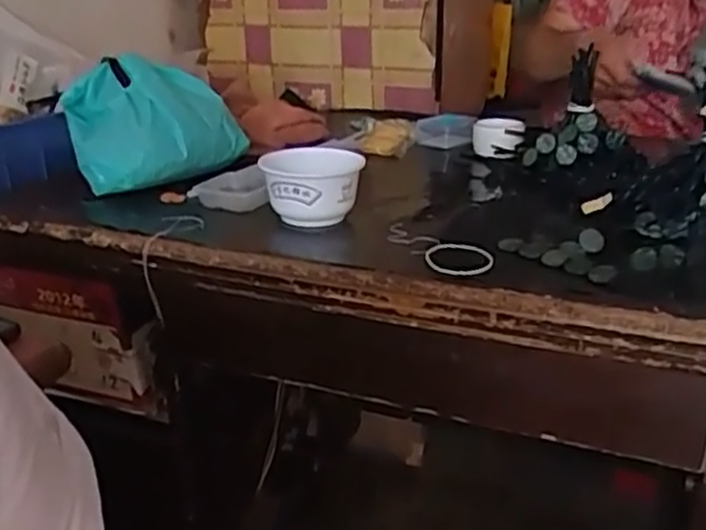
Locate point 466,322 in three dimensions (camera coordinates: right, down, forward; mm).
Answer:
(99, 50, 655)

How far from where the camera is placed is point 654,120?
4.908ft

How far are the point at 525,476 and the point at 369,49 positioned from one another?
88.2cm

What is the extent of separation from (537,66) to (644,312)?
0.978 metres

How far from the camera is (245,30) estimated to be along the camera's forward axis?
51.05 inches

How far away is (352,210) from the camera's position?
0.823m

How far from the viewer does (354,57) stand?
4.105 feet

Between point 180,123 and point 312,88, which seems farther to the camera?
point 312,88

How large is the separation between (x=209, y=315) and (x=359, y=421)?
758 millimetres

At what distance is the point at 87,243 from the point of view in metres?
0.774

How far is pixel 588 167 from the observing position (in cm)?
92.7

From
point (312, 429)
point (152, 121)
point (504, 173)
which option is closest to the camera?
point (152, 121)

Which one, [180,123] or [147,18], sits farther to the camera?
[147,18]

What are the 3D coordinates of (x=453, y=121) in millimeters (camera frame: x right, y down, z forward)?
(150, -215, 1131)

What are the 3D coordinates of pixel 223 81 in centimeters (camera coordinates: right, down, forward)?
(-23.1, -32.6, 134.0)

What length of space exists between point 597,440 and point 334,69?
794 mm

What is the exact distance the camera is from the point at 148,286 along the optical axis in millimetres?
771

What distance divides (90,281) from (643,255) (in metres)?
0.586

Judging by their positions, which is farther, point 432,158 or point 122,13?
point 122,13

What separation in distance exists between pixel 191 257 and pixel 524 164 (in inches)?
18.67

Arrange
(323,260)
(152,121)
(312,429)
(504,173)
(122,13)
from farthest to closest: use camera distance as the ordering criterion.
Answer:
1. (122,13)
2. (312,429)
3. (504,173)
4. (152,121)
5. (323,260)

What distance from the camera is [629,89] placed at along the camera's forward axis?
1.054m

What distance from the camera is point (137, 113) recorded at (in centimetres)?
88.7
